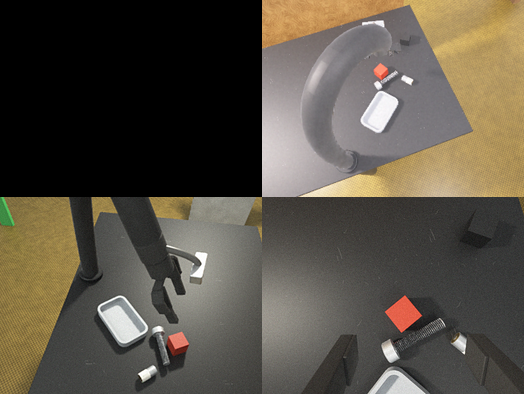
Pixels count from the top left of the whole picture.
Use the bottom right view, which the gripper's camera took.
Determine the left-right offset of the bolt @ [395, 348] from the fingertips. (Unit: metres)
0.011 m left, roughly.
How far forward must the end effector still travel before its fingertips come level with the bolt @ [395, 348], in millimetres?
Estimated 146 mm.
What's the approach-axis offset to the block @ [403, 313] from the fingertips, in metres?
The block @ [403, 313] is 0.155 m ahead.
